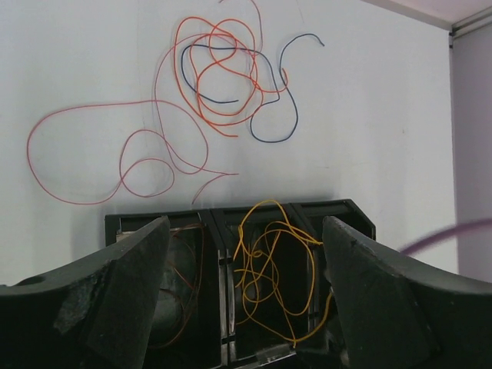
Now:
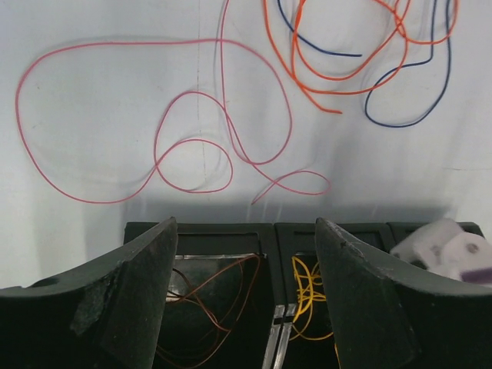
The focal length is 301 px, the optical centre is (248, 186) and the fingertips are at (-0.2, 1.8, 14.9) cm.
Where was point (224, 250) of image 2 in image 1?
[177, 224]
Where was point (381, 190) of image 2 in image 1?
[279, 184]
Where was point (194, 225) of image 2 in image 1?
[153, 211]
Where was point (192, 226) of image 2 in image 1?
[151, 212]
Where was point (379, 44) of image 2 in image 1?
[249, 96]
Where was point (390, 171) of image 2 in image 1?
[280, 171]
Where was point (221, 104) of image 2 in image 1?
[162, 136]
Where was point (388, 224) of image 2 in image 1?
[290, 204]
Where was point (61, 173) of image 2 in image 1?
[57, 188]
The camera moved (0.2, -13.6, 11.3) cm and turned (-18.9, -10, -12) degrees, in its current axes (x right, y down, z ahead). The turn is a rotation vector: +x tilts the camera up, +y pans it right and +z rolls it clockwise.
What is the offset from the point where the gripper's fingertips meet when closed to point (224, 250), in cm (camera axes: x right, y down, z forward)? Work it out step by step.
Same point in image 1: (177, 224)
Lens distortion: small
With the camera's turn undone = (177, 224) rotated by (18.9, 10, 12) degrees = (234, 114)
Disparity in y = 114 − 250 = -136 px
Pixels from centre = 114 − 186 = -72 px
Depth = (focal length × move down − pixels from centre × move ahead) ÷ disparity = (301 × (-13.6) − (-72) × 11.3) ÷ (-136) = (-4093.6 − (-813.6)) ÷ (-136) = -3280 ÷ (-136) = 24.1 cm
Right of the camera = (x − centre x) × depth ÷ focal length = (224 − 248) × 24.1 ÷ 301 = -1.9 cm
Down from the camera = (y − centre y) × depth ÷ focal length = (250 − 186) × 24.1 ÷ 301 = 5.1 cm
Offset = (right, down, depth) − fingertips = (-1.9, 5.1, 24.1) − (-0.2, 1.8, 14.9) = (-1.7, 3.3, 9.2) cm
Between the fingers? no
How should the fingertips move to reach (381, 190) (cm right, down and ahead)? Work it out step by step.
Same point in image 1: (279, 184)
Lens distortion: small
With the camera's turn undone = (279, 184) rotated by (18.9, 10, 12) degrees = (348, 93)
Disparity in y = 93 − 190 = -97 px
Pixels from centre = 93 − 186 = -93 px
Depth = (focal length × move down − pixels from centre × move ahead) ÷ disparity = (301 × (-13.6) − (-93) × 11.3) ÷ (-97) = (-4093.6 − (-1050.9)) ÷ (-97) = -3042.7 ÷ (-97) = 31.4 cm
Right of the camera = (x − centre x) × depth ÷ focal length = (381 − 248) × 31.4 ÷ 301 = 13.9 cm
Down from the camera = (y − centre y) × depth ÷ focal length = (190 − 186) × 31.4 ÷ 301 = 0.4 cm
Offset = (right, down, depth) − fingertips = (13.9, 0.4, 31.4) − (-0.2, 1.8, 14.9) = (14.1, -1.4, 16.5) cm
Between the fingers? no
